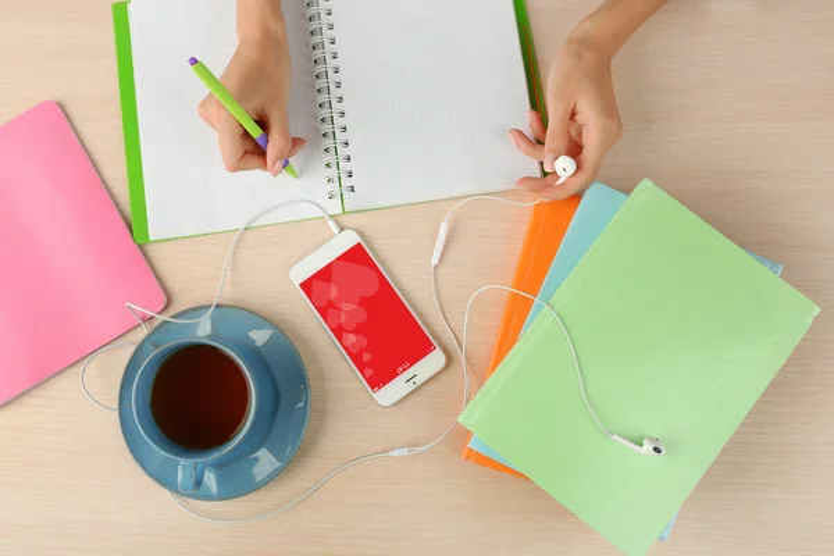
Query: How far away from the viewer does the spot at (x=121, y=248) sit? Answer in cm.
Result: 75.9 cm
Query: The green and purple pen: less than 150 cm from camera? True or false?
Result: True
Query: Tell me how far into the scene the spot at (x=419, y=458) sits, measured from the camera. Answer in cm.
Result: 73.1 cm
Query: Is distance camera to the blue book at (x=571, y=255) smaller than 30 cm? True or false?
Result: False
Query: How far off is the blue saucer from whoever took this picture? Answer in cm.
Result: 69.9 cm
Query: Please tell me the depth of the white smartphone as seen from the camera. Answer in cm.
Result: 74.2 cm
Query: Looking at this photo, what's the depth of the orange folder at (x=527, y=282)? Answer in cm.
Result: 74.4 cm
